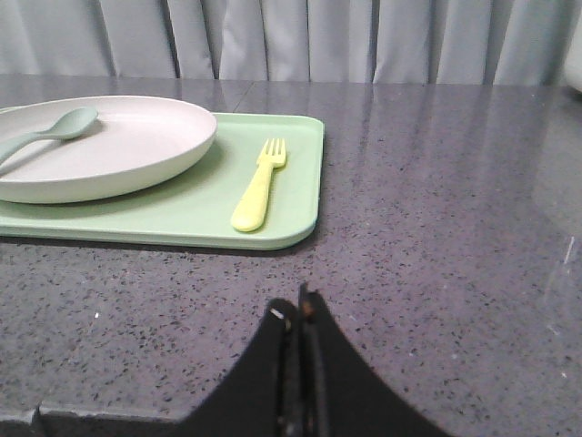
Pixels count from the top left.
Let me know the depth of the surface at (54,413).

Close to 18.4 centimeters.

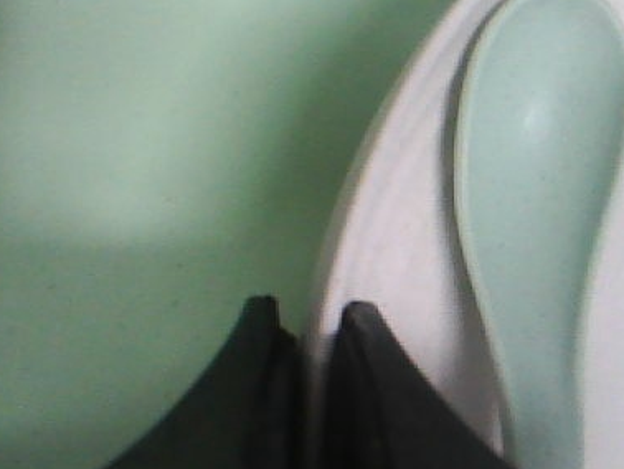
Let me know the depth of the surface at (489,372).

Close to 17.5 centimeters.

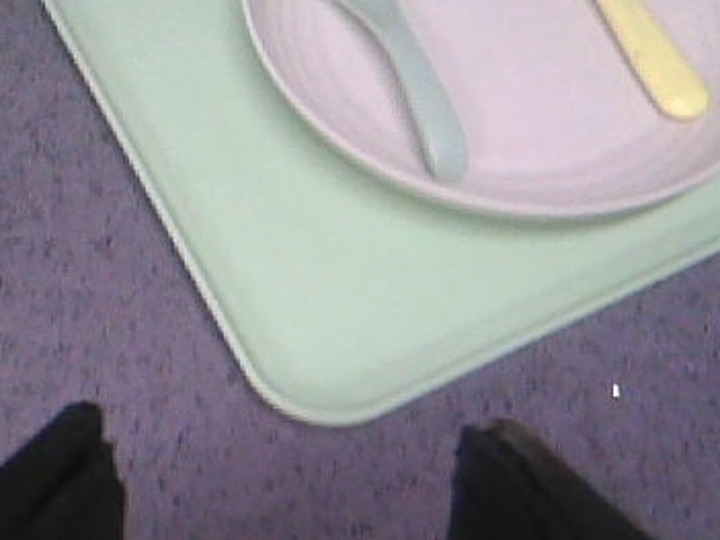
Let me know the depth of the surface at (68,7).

Close to 42.0 centimeters.

